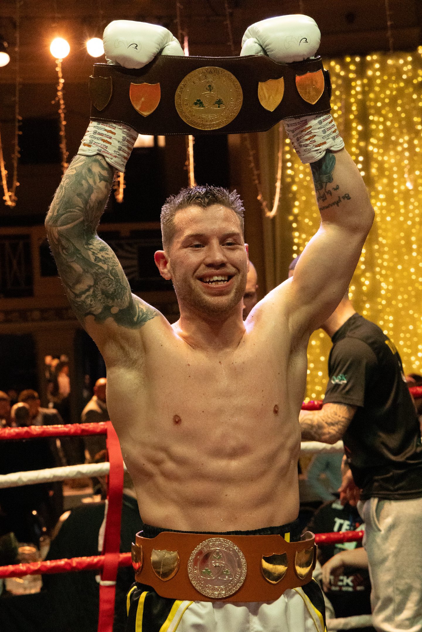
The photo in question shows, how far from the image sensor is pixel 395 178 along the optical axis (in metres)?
6.39

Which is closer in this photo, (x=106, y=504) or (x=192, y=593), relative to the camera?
(x=192, y=593)

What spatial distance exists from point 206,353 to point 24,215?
7.10m

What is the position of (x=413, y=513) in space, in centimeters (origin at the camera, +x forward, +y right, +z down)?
(211, 61, 60)

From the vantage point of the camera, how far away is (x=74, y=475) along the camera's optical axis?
7.20 feet

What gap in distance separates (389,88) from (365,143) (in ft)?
1.84

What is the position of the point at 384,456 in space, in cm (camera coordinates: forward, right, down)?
(216, 54, 44)

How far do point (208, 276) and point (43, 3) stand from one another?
5968 millimetres

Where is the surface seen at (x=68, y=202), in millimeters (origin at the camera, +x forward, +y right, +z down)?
(1419, -291, -233)

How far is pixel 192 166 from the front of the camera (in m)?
6.78

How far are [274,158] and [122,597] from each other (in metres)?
4.77

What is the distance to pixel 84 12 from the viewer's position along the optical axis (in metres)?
6.48

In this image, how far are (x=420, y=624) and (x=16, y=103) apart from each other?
231 inches

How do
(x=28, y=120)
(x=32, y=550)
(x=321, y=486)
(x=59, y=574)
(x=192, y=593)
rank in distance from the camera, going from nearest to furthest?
1. (x=192, y=593)
2. (x=59, y=574)
3. (x=32, y=550)
4. (x=321, y=486)
5. (x=28, y=120)

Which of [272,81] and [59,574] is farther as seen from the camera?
[59,574]

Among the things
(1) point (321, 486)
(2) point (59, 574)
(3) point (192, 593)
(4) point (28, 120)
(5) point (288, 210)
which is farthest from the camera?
(4) point (28, 120)

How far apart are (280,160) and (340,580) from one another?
458 cm

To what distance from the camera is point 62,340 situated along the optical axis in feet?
27.1

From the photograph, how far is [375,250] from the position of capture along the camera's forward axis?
636cm

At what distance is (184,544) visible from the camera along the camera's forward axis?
1418 millimetres

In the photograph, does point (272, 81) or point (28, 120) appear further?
point (28, 120)

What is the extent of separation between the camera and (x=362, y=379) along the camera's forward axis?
2.15 m

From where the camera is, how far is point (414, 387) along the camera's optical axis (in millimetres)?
2422
